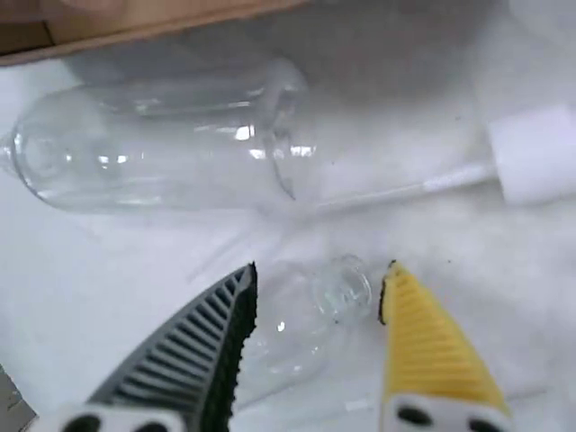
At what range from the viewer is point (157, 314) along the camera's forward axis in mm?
202

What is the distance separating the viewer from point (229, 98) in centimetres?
14.2

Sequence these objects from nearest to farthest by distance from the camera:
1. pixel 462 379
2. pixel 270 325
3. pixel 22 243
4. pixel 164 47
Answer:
pixel 462 379
pixel 164 47
pixel 270 325
pixel 22 243

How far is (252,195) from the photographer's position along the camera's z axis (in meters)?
0.155

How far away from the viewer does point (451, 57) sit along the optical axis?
11.3cm

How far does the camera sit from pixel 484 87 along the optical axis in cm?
11.3

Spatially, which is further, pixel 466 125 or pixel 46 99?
pixel 46 99

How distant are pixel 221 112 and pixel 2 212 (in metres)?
0.146

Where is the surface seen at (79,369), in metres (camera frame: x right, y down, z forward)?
(-0.127, 0.092, 0.246)

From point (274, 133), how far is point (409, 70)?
0.048 meters

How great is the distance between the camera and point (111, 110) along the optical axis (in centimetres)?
16.2

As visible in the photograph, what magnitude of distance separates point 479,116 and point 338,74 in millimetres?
43

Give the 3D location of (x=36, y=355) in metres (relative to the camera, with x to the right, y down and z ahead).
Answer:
(-0.160, 0.088, 0.257)

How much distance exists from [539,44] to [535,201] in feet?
0.137

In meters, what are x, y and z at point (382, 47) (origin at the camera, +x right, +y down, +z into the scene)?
(0.027, -0.050, 0.119)

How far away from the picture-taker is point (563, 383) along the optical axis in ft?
0.464

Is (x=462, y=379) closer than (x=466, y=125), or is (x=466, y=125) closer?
(x=462, y=379)

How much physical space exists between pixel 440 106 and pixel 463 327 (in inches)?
3.07

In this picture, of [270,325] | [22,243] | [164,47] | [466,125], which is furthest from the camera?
[22,243]

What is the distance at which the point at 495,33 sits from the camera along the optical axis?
0.107 metres

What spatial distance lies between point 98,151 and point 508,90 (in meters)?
0.153

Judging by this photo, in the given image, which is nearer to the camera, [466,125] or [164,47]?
[466,125]

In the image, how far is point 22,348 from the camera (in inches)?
10.21
